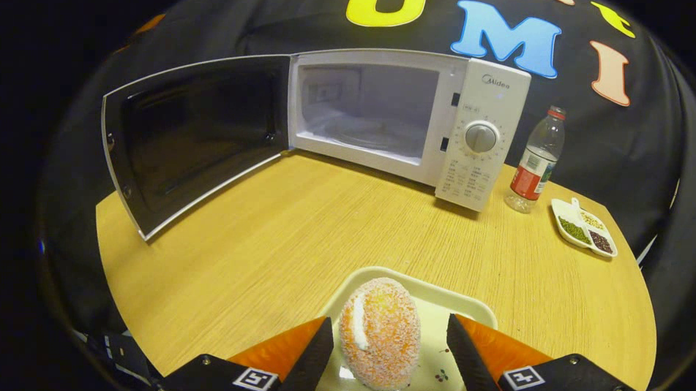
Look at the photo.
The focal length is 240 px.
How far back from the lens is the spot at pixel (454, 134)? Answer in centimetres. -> around 26.9 cm
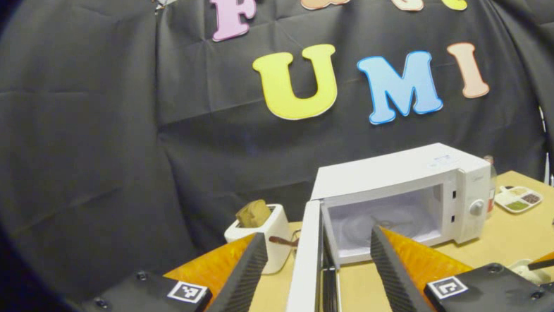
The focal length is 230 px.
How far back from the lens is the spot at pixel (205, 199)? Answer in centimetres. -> around 93.5 cm
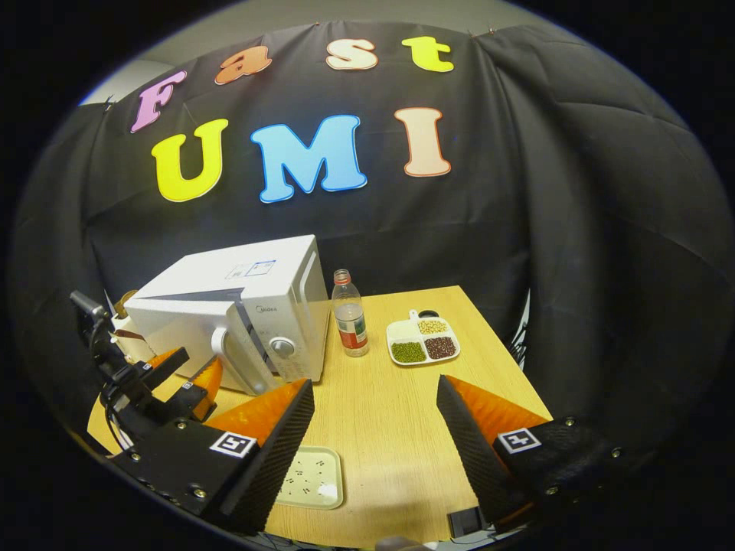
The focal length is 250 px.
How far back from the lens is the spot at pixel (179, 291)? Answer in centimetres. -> around 36.5 cm
